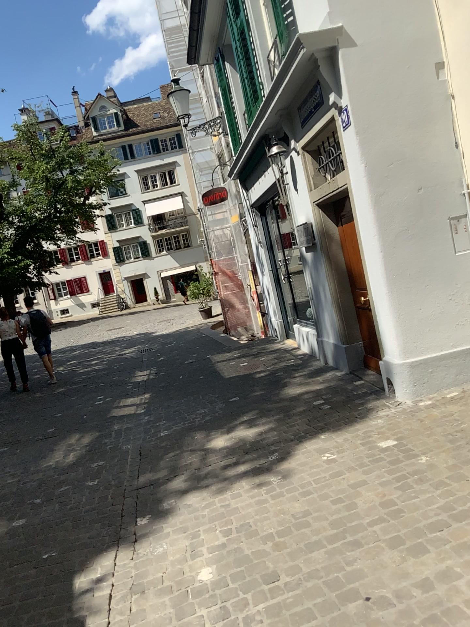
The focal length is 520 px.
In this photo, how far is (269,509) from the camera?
3.01 metres

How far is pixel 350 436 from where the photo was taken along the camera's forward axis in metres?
3.81

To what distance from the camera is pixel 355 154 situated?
4164mm

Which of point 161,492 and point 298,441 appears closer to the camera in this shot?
point 161,492

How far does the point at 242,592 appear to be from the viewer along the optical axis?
7.58 feet

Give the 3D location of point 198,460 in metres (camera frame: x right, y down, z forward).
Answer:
(-0.30, 1.19, 4.16)

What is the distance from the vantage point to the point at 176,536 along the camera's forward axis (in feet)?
9.84

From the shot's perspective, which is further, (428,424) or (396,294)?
(396,294)

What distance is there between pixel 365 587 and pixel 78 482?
2.83 m

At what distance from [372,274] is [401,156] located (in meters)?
0.97

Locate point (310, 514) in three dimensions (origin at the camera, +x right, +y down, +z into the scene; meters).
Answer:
(0.41, 1.10, 2.81)

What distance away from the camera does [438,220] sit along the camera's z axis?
4246 mm

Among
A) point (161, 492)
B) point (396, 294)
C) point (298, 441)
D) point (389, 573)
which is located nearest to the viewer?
point (389, 573)

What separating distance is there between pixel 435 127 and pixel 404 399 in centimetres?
223

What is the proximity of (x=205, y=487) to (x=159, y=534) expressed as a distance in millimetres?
566

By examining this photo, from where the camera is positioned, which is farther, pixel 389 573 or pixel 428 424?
pixel 428 424

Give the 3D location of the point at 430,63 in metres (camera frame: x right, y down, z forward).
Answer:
(1.56, -1.98, 4.16)

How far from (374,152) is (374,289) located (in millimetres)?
1106

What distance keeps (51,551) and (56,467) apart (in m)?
1.68

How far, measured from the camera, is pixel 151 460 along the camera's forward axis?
14.5 feet

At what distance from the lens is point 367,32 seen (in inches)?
162

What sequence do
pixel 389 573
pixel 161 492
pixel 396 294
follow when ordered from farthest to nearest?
pixel 396 294 > pixel 161 492 > pixel 389 573

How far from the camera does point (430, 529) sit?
2400 millimetres
